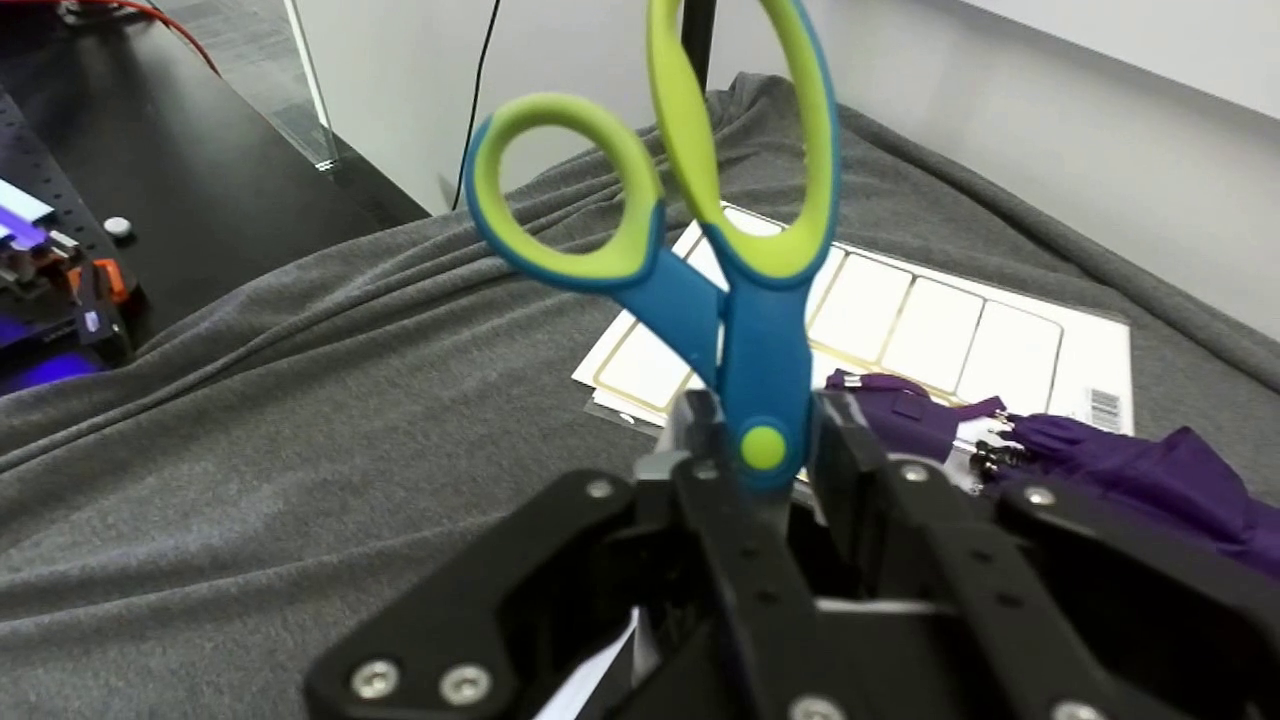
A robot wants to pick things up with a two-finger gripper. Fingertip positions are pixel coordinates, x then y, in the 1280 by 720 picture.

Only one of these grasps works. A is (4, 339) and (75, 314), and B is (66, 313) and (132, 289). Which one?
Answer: B

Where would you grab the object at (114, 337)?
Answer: [[71, 323], [138, 303]]

